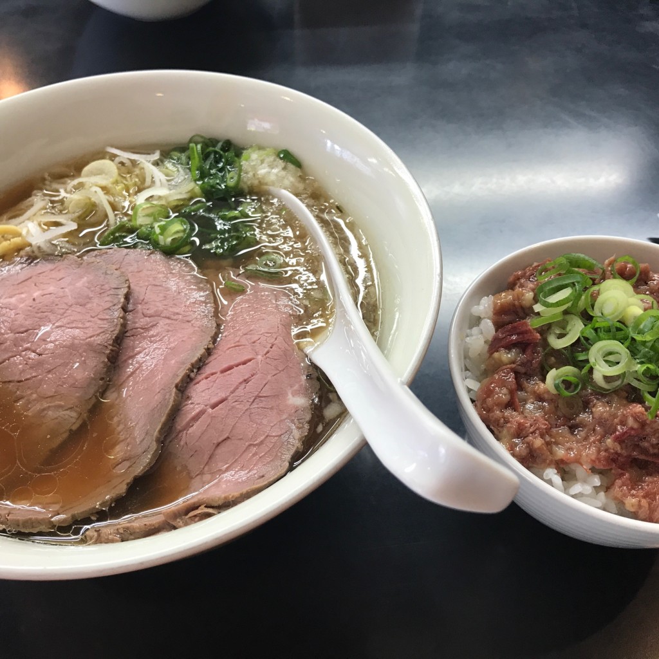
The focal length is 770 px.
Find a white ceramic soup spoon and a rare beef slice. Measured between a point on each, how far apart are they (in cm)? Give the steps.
White ceramic soup spoon: at (397, 404), depth ≈ 25.8 cm
Rare beef slice: at (229, 421), depth ≈ 30.8 cm
Offset across the image ≈ 6.4 cm
Depth offset = 30.8 − 25.8 = 5.0 cm
Total distance = √(offset across the image² + depth offset²) = √(6.4² + 5.0²) = 8.1 cm
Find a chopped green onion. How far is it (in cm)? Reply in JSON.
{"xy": [559, 286], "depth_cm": 33.1}
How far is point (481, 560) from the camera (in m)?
0.318
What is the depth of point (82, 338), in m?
0.320
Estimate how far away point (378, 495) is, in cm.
33.2
